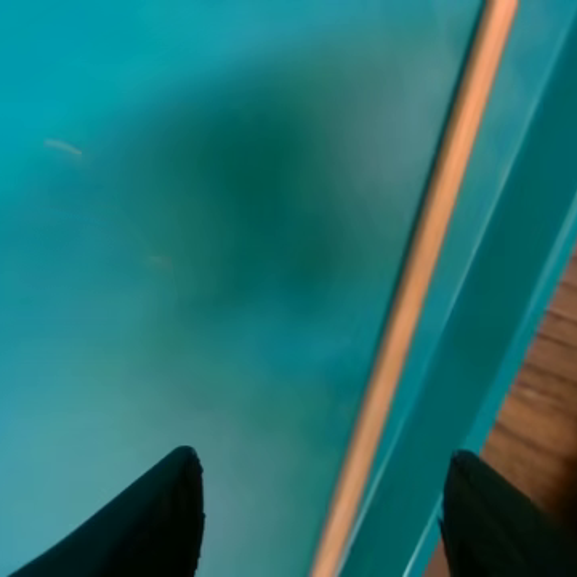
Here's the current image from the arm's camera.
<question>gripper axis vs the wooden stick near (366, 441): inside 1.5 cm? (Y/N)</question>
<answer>N</answer>
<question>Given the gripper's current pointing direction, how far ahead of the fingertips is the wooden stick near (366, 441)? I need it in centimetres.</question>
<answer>around 4.1 cm</answer>
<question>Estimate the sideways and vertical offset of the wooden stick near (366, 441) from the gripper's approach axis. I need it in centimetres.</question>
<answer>right: 1.2 cm, down: 2.7 cm</answer>
